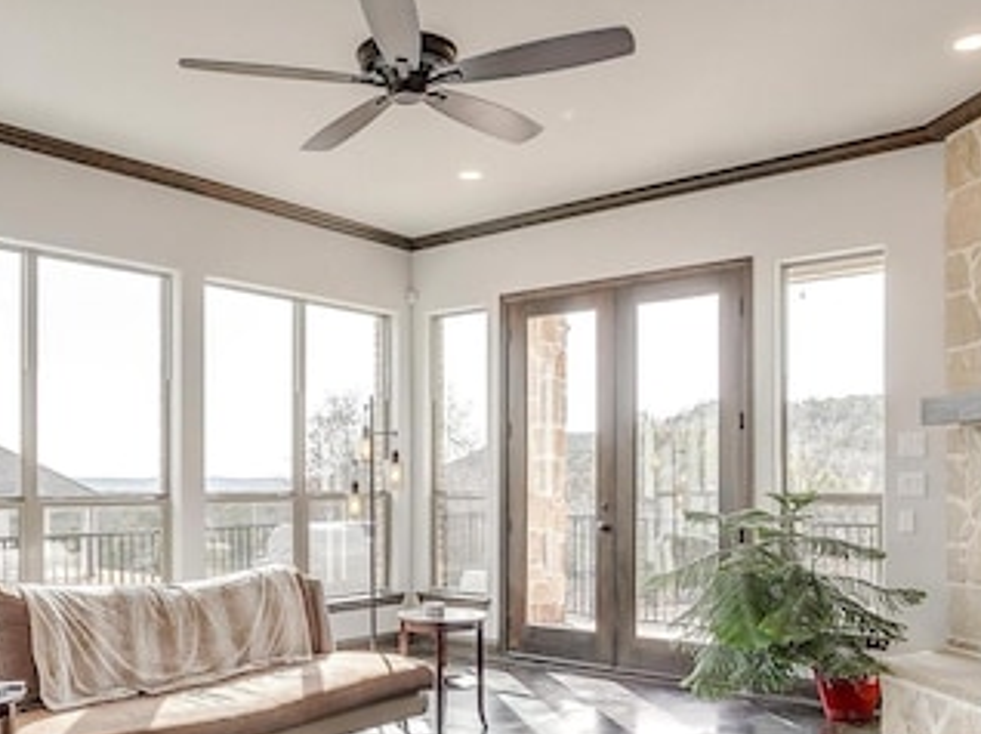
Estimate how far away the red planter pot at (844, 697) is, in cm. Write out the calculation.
Edges: (817, 697), (881, 697)
Real span ≈ 33.2 cm
Span in pixels = 881 - 817 = 64 px
Focal length ≈ 980 px
Distance = focal length × real span / span in pixels = 980 × 33.2 / 64 = 508.4 cm
